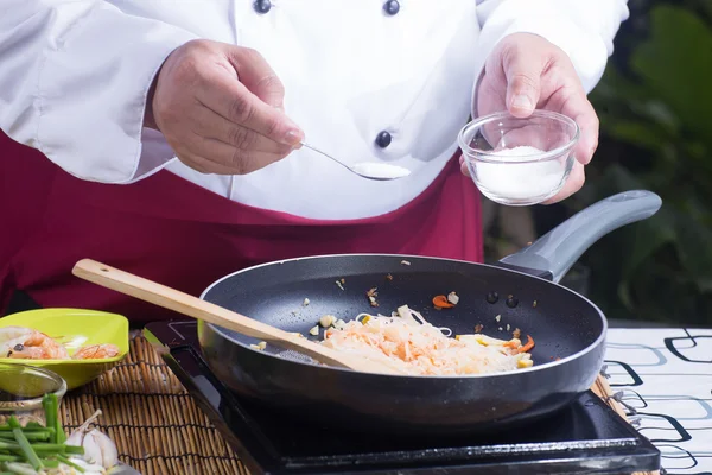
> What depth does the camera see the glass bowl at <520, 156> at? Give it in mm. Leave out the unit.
1005
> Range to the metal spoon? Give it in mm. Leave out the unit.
1066
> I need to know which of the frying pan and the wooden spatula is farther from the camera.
frying pan
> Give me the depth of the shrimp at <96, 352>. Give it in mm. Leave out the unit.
977
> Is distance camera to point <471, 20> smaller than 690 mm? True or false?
false
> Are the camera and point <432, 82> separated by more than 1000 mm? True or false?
true
